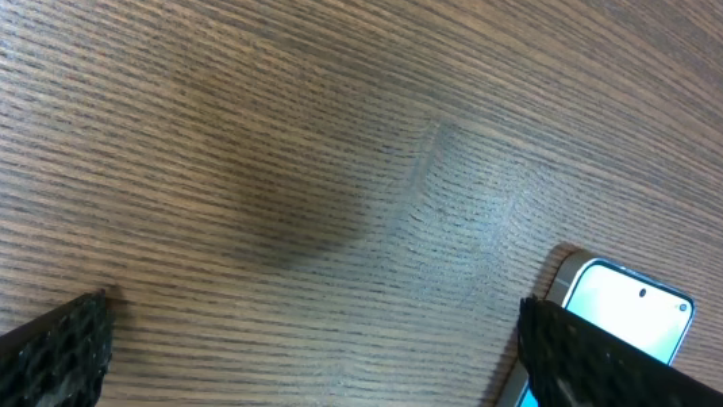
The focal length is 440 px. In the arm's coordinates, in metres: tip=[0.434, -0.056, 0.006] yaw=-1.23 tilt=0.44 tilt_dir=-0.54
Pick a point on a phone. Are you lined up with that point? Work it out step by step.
Phone: pixel (629, 304)
Going straight down, the gripper lands at: (291, 280)
Gap right in the picture ≈ 0.123 m
Gap up in the picture ≈ -0.026 m
Picture right, in the arm's axes = (cos(yaw), sin(yaw)) = (cos(-1.23), sin(-1.23)) = (0.334, -0.942)
Picture up, in the arm's axes = (-sin(yaw), cos(yaw)) = (0.942, 0.334)
Move = gap right * picture right + gap up * picture up = 0.123 * (0.334, -0.942) + (-0.026) * (0.942, 0.334) = (0.017, -0.125) m
Goal = tip + move = (0.434, -0.056) + (0.017, -0.125) = (0.451, -0.181) m
Length of the move = sqrt(0.017^2 + (-0.125)^2) = 0.126 m
Lined up (within 0.02 m)? 0.126 >= 0.02, so no
